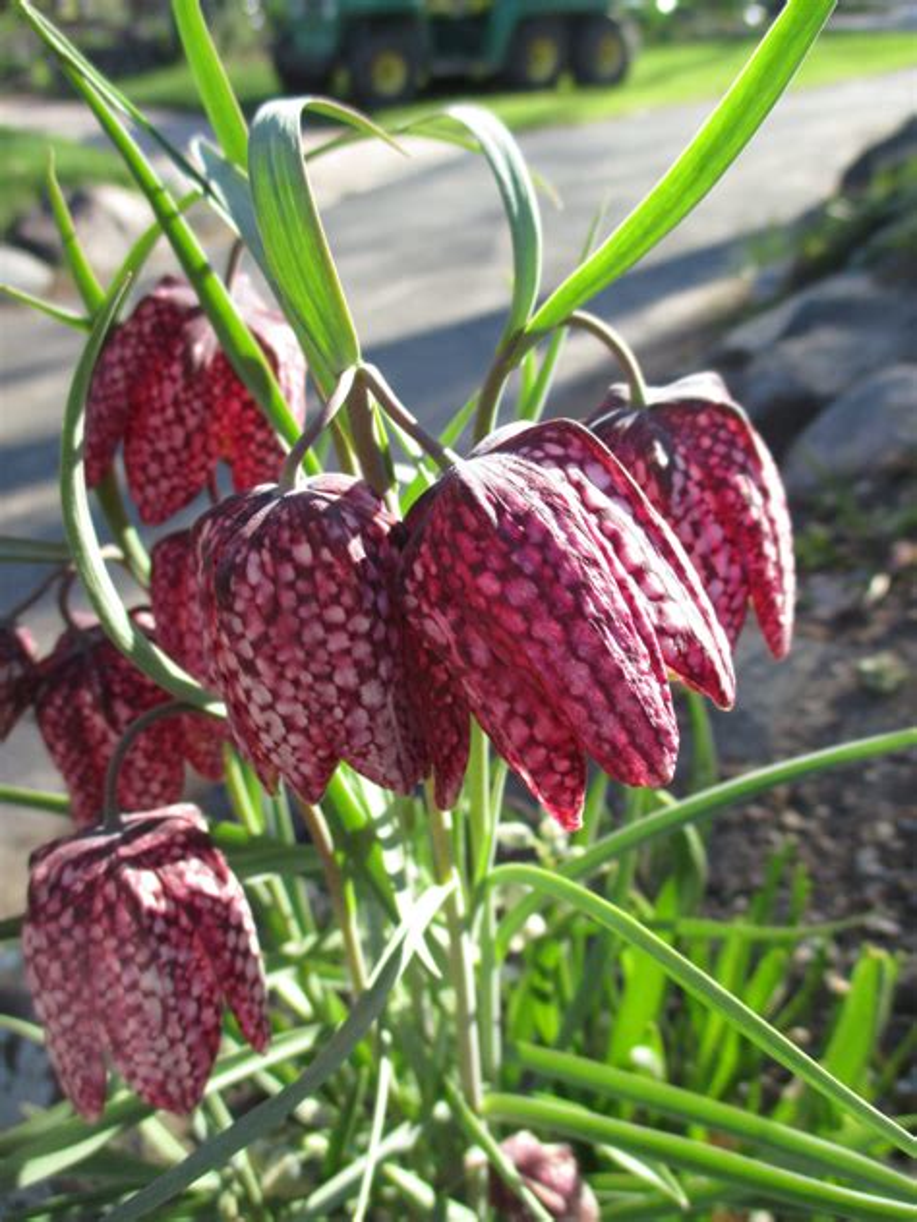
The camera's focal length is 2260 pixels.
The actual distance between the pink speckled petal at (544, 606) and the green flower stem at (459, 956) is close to nine centimetres.
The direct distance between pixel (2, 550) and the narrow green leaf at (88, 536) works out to four centimetres.
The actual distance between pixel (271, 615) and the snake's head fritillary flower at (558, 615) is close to three centimetres.
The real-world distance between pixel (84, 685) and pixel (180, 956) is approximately four centimetres.
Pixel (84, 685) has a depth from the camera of twenty-nine centimetres.
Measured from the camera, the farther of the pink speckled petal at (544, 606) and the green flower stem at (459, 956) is the green flower stem.
